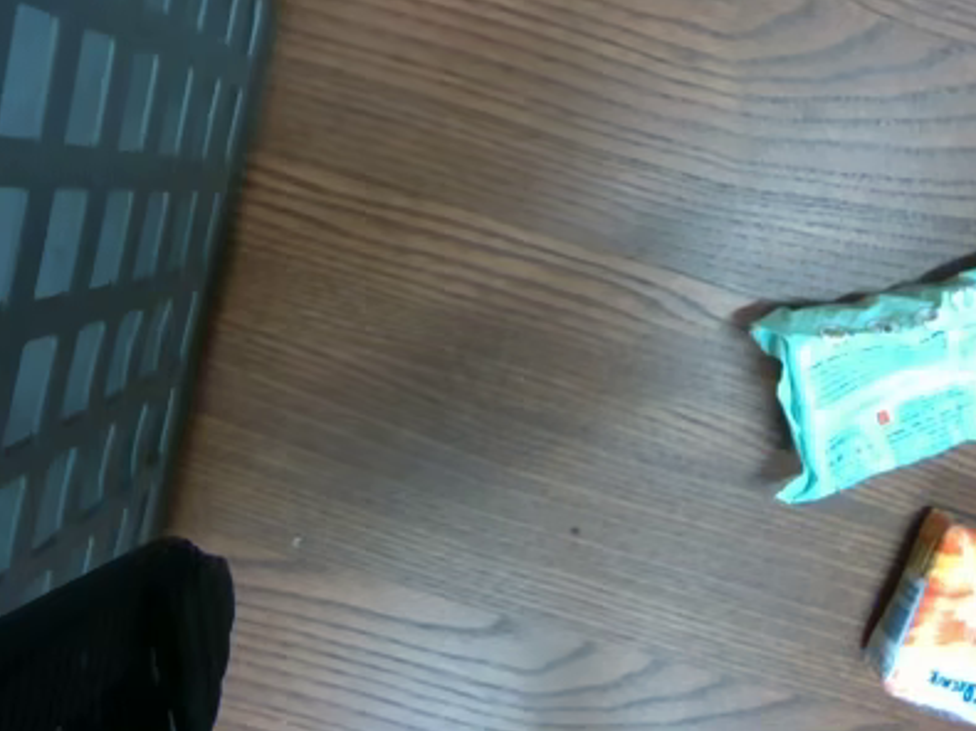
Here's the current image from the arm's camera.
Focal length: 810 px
On which side of the teal packet seen at (x=917, y=371), left or right as the camera sees it, should a brace go so it doesn't tip when the gripper pushes it sideways?
Answer:
right
To nudge the teal packet seen at (x=917, y=371) with the gripper, which way should the gripper head, left or right, from the camera's view?
Answer:
right
